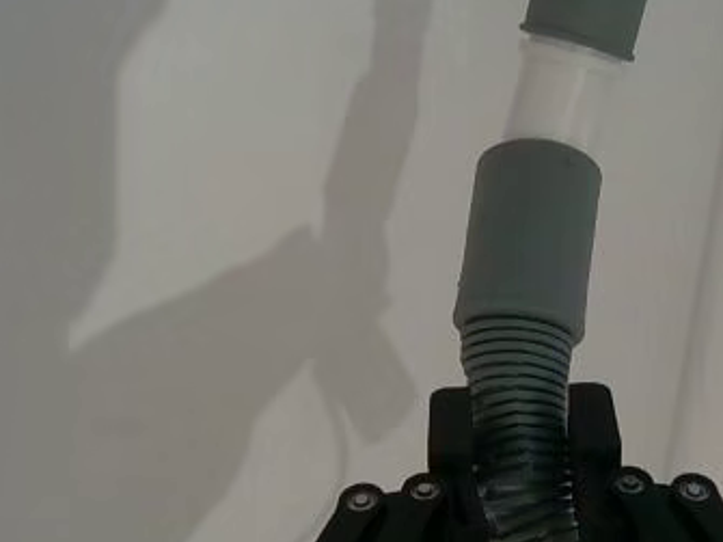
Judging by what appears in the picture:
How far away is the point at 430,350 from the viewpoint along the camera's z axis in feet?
0.902

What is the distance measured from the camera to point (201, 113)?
8.99 inches

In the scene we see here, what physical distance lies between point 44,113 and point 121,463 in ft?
0.289

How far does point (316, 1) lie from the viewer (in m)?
0.243

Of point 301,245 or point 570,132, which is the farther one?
point 301,245

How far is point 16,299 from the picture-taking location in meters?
0.209

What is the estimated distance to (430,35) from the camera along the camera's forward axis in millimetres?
264

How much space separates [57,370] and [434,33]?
0.475 feet

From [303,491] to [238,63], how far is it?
122 mm

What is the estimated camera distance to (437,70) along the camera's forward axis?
0.266 m

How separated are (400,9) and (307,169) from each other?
5.8cm

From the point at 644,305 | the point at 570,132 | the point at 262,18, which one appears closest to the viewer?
the point at 570,132

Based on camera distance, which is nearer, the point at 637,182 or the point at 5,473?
the point at 5,473

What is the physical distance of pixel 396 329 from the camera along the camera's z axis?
0.872ft

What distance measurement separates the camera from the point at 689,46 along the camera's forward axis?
0.330 meters

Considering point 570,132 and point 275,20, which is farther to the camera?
point 275,20

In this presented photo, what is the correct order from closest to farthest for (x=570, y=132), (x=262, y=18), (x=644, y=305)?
(x=570, y=132), (x=262, y=18), (x=644, y=305)

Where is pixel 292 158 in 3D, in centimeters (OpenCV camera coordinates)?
(-1.8, -3.1, 24.2)

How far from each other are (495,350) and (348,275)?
9.6 centimetres

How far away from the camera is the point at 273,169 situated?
0.239 metres

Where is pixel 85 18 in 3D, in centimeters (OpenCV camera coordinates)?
(-6.3, -5.9, 21.3)

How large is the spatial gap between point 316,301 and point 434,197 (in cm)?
5.2

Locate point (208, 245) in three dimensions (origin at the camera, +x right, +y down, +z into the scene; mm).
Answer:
(-39, -6, 232)
